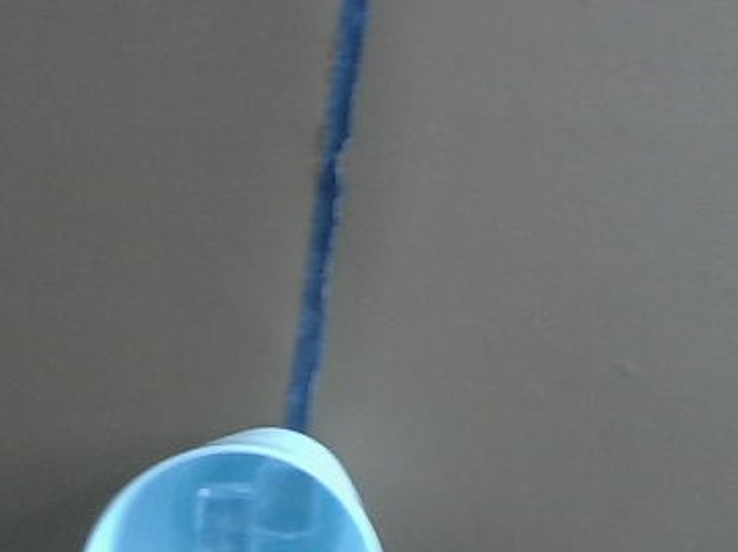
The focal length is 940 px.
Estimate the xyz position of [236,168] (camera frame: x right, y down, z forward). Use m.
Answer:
(-0.045, -0.037, 0.320)

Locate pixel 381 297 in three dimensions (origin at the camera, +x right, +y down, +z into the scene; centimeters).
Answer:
(0.4, 0.7, 32.1)

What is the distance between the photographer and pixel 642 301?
1.052 feet

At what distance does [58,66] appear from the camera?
1.045 ft

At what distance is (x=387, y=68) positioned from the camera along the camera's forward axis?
1.044ft

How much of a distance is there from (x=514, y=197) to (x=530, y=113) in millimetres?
29

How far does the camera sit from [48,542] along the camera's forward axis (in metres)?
0.32

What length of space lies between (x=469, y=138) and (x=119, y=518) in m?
0.16

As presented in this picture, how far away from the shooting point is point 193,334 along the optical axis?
0.32m

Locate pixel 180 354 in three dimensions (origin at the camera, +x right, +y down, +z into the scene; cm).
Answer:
(-6.4, 2.7, 32.2)

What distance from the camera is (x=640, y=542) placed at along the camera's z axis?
0.32m

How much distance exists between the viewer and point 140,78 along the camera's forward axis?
0.32 meters

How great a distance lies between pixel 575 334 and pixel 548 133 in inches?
2.69

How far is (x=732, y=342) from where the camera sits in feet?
1.05

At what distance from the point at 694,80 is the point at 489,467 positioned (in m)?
0.15

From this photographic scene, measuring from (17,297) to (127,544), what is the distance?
0.10m

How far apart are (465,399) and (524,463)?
0.095 feet

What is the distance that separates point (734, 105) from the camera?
31.8cm
